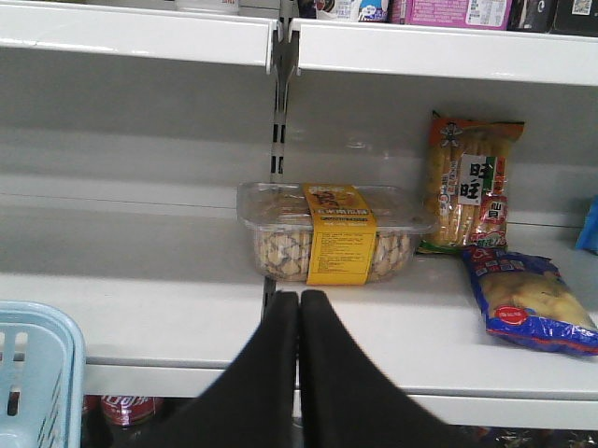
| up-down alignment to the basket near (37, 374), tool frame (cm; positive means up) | -19 |
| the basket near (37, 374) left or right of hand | left |
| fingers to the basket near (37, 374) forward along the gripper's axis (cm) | 20 |
